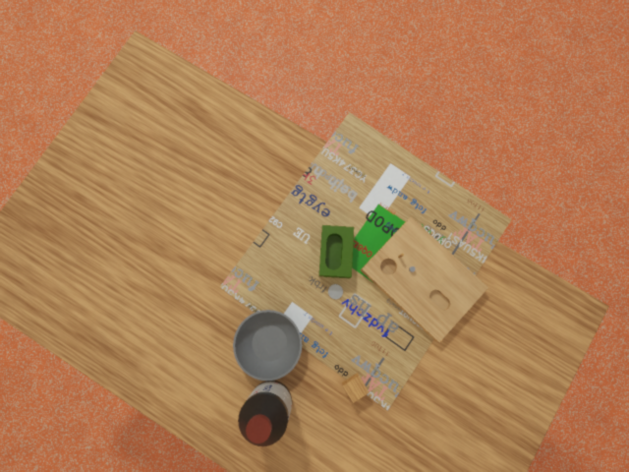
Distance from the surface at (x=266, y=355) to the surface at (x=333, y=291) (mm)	146mm
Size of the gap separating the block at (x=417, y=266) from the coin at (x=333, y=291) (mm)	42mm
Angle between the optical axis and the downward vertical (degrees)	9°
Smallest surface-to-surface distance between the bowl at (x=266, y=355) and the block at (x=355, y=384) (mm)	77mm
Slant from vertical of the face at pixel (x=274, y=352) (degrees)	90°
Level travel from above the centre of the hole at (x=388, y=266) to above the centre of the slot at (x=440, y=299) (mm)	95mm
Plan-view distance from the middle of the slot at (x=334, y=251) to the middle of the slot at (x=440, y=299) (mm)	182mm
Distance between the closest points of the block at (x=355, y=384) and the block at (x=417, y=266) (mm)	122mm
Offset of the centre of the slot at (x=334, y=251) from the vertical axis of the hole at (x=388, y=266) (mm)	90mm
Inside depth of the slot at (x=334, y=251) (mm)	19mm
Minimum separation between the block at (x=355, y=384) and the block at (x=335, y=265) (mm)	148mm
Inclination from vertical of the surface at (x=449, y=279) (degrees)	90°
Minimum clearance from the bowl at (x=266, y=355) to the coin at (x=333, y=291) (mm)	74mm
